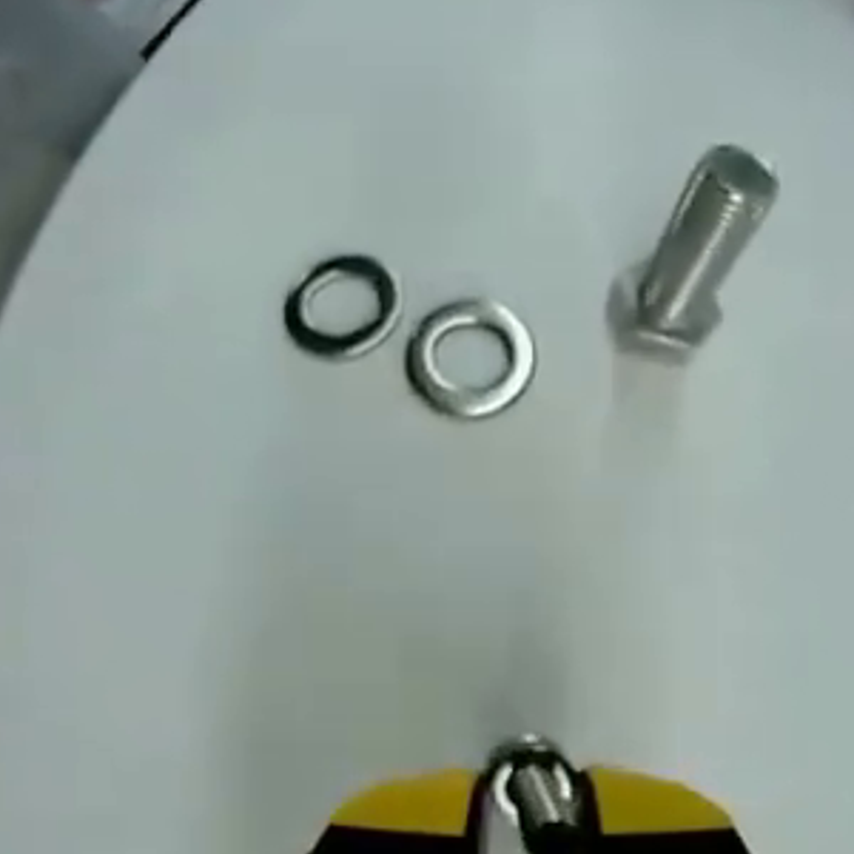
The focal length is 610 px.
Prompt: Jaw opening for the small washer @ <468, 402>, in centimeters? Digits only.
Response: 3.4

